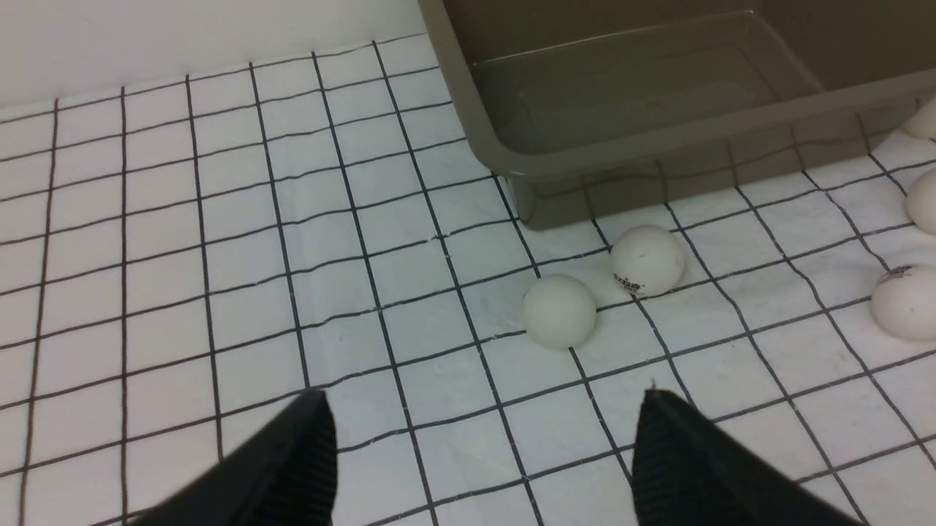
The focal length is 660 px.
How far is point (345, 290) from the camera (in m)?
0.40
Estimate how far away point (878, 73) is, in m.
0.43
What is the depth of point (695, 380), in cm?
35.3
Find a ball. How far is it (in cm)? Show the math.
Pixel: (648, 253)
Endpoints: (611, 260), (685, 260)
Apparent span = 685 - 611 = 74 px
Actual span ≈ 3.9 cm
Distance = focal length · actual span / apparent span = 660 · 3.9 / 74 = 34.8 cm
